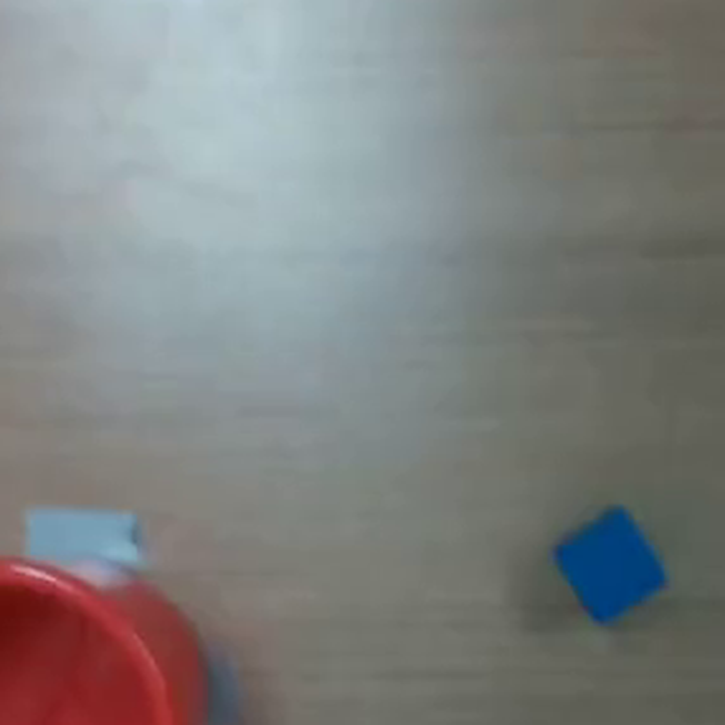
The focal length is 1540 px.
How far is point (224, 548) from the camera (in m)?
0.476
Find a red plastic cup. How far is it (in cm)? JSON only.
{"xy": [6, 718], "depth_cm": 47.4}
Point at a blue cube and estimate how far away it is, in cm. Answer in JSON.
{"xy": [609, 561], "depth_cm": 45.4}
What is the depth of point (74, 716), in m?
0.475
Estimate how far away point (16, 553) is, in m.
0.475
